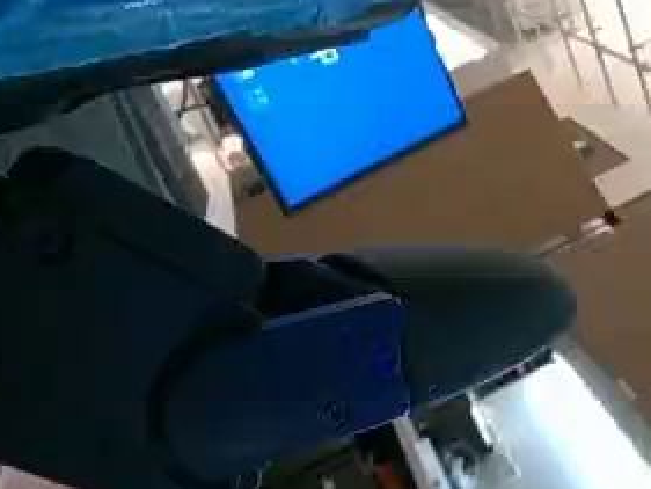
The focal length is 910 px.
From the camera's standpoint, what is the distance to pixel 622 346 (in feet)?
10.03

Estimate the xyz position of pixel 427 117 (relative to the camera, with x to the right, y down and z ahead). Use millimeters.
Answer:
(187, -232, 1638)

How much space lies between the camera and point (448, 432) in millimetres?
3588

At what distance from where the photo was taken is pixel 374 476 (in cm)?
349.3

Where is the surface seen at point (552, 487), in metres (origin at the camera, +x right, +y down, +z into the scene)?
(0.781, 0.832, 3.104)

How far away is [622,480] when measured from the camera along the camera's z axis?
2.98 metres

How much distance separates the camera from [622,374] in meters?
2.95

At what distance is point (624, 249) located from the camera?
3515 mm

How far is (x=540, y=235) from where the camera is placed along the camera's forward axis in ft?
12.24

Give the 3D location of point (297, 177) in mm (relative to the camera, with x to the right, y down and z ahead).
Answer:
(-45, -118, 1587)

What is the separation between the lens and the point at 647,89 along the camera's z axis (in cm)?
476.5

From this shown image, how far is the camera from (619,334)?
3109 mm
